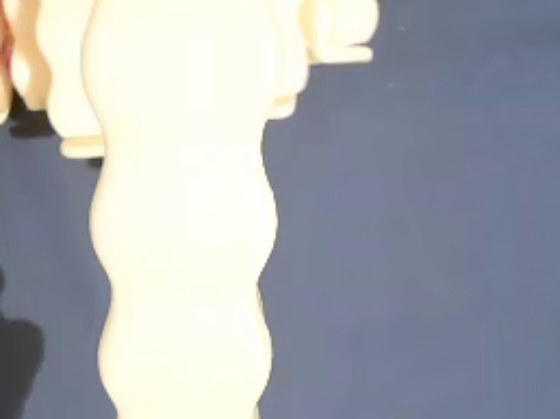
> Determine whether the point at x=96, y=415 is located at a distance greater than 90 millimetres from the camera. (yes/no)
yes
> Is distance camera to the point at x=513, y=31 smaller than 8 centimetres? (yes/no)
no
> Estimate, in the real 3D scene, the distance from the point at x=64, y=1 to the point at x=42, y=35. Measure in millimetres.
roughly 6 millimetres
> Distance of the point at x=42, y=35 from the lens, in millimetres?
roughly 116 millimetres
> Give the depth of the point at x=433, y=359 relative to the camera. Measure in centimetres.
roughly 17.5 centimetres
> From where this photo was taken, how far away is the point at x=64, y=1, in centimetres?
roughly 11.4 centimetres
